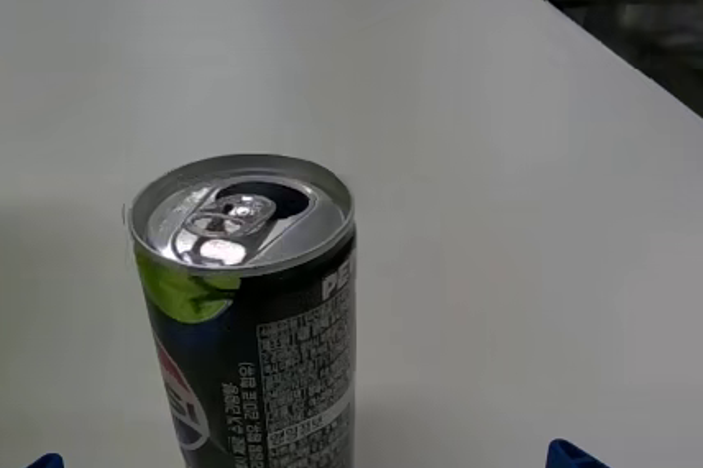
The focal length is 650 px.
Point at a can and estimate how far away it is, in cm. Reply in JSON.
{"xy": [252, 362], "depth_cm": 14.9}
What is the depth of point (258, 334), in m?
0.144
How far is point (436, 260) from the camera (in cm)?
30.6
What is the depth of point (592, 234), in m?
0.319
